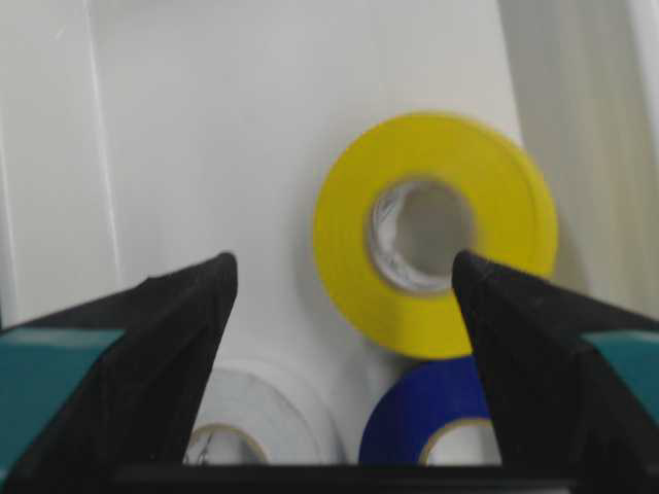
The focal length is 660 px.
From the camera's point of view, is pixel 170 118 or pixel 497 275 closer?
pixel 497 275

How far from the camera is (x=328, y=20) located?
235 millimetres

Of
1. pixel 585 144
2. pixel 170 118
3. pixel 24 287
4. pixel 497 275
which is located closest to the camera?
pixel 497 275

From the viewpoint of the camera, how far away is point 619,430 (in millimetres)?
87

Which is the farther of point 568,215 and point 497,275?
point 568,215

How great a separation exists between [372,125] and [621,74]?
8.1 cm

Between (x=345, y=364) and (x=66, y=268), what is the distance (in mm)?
107

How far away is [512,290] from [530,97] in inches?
4.31

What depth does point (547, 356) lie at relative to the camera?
0.339 feet

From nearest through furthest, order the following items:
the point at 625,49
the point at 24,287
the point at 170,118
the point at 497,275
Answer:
the point at 497,275 < the point at 625,49 < the point at 24,287 < the point at 170,118

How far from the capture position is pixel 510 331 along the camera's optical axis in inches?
4.78

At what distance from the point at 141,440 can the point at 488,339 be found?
74 millimetres

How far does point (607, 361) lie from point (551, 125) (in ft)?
0.446

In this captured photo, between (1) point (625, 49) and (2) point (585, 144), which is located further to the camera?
(2) point (585, 144)

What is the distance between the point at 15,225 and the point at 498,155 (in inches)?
6.42

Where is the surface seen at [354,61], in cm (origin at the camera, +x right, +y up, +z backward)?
(1.2, 6.4, -23.2)

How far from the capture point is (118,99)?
25.9 cm

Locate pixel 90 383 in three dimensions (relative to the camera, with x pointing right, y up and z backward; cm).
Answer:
(-3.3, -2.0, -9.3)

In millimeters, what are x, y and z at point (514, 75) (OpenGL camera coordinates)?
(64, 55, -216)

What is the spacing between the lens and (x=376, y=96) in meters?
0.229

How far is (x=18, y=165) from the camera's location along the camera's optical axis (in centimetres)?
23.1

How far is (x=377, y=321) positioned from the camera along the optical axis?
0.669 ft

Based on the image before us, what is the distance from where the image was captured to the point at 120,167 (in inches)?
10.15
